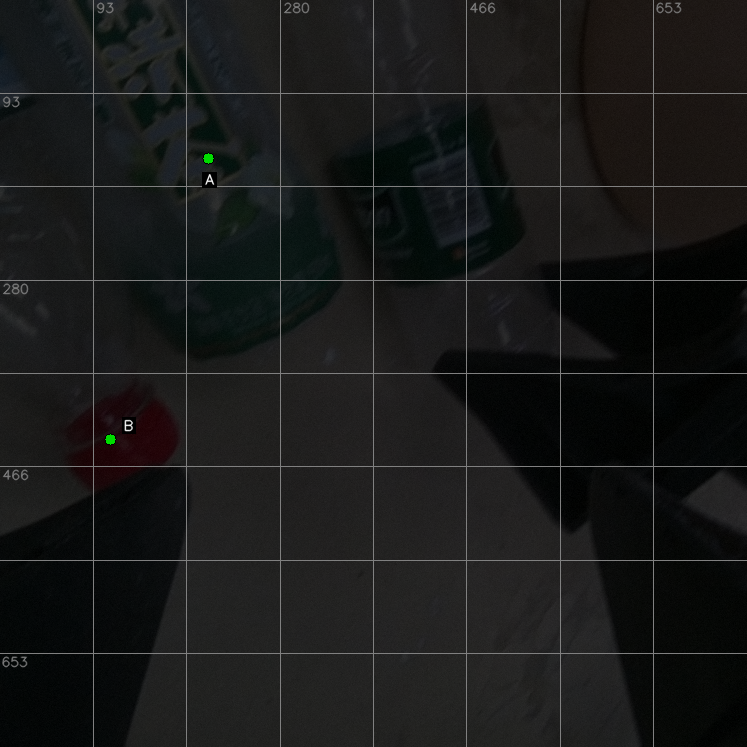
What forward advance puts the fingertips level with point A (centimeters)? Approx. 8.7 cm.
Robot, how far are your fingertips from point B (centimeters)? Approx. 9.6 cm.
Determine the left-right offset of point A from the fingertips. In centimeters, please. Left: 5.0 cm.
